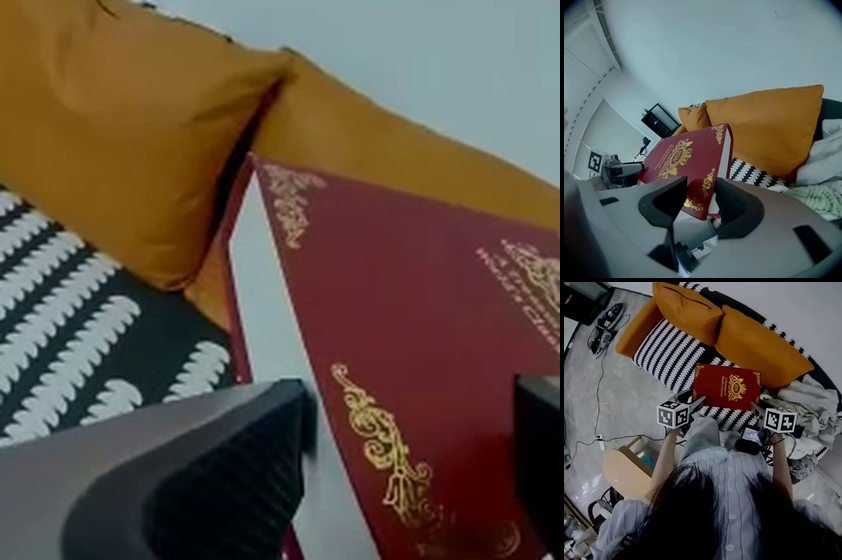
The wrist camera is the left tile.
real distance the book seen at (x=449, y=363) to the spot at (x=147, y=254): 0.48 m
camera range to the book seen at (x=449, y=363): 0.12 m
viewer distance to the spot at (x=401, y=414): 0.11 m
the spot at (x=441, y=14) observed depth: 0.42 m
the spot at (x=163, y=86) distance to camera: 0.41 m
direct distance the spot at (x=441, y=14)–the spot at (x=436, y=422): 0.51 m
the spot at (x=81, y=257) camera distance: 0.59 m
